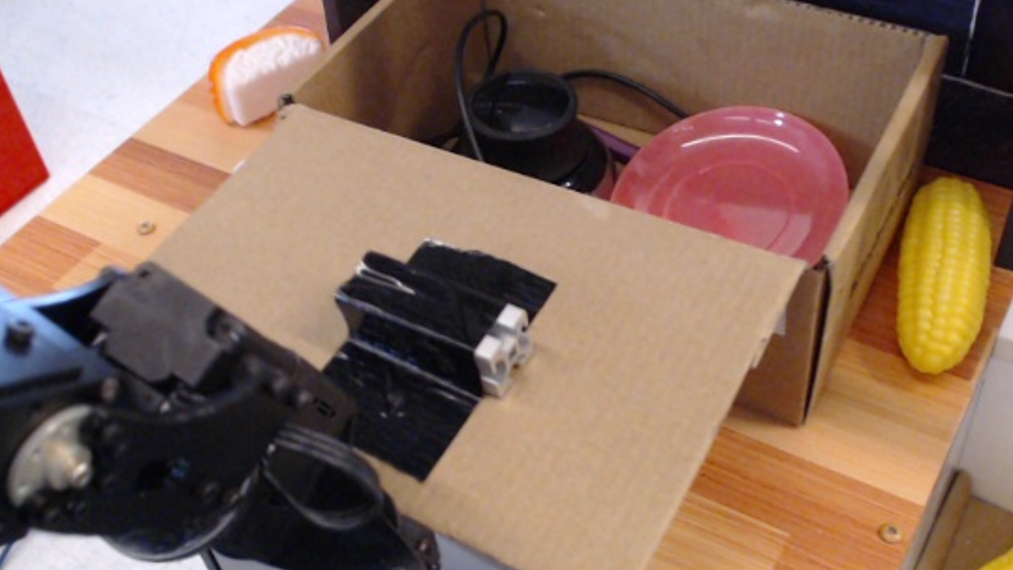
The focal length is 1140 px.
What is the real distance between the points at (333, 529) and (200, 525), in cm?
4.7
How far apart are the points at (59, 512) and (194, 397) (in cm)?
3.6
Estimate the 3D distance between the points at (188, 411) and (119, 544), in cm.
5.7
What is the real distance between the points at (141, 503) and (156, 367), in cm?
2.7
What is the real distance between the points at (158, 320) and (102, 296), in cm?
1.7
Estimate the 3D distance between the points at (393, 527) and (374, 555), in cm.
1.7
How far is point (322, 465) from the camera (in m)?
0.289
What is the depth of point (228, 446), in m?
0.223
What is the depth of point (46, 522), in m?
0.188
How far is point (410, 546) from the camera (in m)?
0.298
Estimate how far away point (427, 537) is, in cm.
29.8
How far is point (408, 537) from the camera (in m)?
0.299
